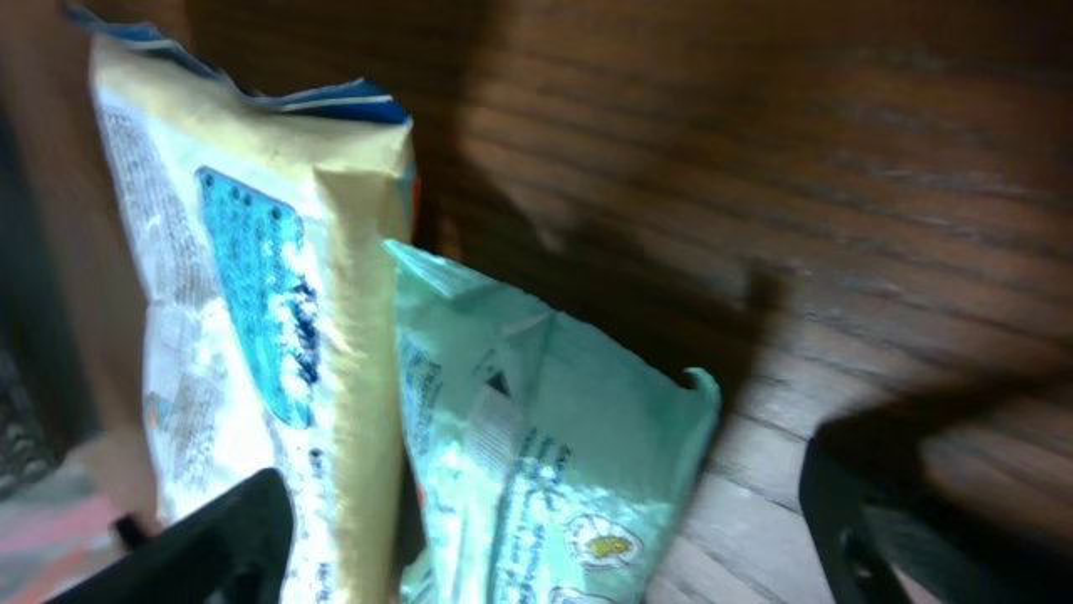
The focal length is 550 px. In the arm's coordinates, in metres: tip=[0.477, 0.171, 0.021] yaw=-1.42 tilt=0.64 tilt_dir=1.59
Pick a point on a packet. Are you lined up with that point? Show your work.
Packet: at (557, 435)
Where the gripper would land, going straight down: (530, 499)
Gap right in the picture ≈ 0.002 m
Gap up in the picture ≈ 0.011 m
Picture right, in the arm's axes = (cos(yaw), sin(yaw)) = (cos(-1.42), sin(-1.42)) = (0.150, -0.989)
Picture up, in the arm's axes = (-sin(yaw), cos(yaw)) = (0.989, 0.150)
Move = gap right · picture right + gap up · picture up = 0.002 · (0.150, -0.989) + 0.011 · (0.989, 0.150) = (0.011, 0.000) m
Target = tip + move = (0.477, 0.171) + (0.011, 0.000) = (0.488, 0.171) m
Distance to move = √(0.011² + 0.000²) = 0.011 m
Lined up (within 0.02 m)? 0.011 < 0.02, so yes
